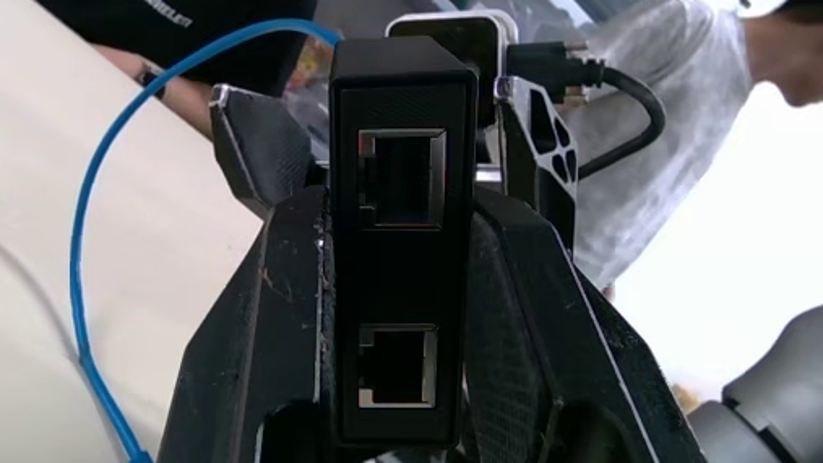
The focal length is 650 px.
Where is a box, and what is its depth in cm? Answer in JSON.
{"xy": [403, 255], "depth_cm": 9.2}
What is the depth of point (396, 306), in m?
0.09
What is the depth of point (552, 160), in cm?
15.3
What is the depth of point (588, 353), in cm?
6.1
